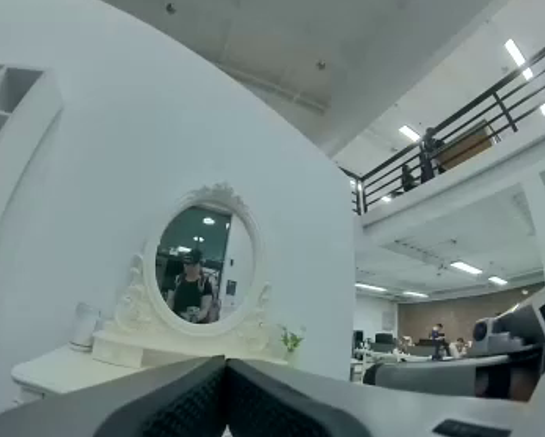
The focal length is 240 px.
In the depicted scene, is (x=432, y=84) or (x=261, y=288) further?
(x=432, y=84)

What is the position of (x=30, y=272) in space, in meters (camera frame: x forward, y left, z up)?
(0.660, 0.995, -0.215)

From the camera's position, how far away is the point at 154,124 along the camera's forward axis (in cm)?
118.6

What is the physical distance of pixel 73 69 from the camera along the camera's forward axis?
105.6 cm

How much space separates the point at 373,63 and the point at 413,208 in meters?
2.965

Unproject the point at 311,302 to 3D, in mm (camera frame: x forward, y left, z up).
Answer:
(1220, -216, -443)

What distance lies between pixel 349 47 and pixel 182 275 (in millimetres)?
5089

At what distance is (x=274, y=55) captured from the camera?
4.380 meters

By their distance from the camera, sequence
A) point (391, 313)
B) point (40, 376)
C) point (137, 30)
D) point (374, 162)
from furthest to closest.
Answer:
point (391, 313)
point (374, 162)
point (137, 30)
point (40, 376)

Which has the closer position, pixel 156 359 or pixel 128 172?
pixel 156 359

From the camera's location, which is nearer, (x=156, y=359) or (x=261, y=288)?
(x=156, y=359)

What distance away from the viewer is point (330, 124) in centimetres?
546.3

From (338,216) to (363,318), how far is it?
562.2 cm

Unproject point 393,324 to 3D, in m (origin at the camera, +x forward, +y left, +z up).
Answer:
(6.449, -3.680, -3.066)

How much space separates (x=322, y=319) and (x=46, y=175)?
1598mm

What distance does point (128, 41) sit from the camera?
4.367 ft

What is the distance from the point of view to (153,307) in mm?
819

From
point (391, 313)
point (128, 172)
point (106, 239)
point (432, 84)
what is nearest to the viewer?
point (106, 239)

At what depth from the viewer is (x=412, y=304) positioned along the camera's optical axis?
6821 mm

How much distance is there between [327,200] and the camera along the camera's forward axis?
1.569 metres

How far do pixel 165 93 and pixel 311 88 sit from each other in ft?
14.777

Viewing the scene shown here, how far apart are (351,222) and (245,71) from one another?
14.992ft

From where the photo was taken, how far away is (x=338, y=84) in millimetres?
4807
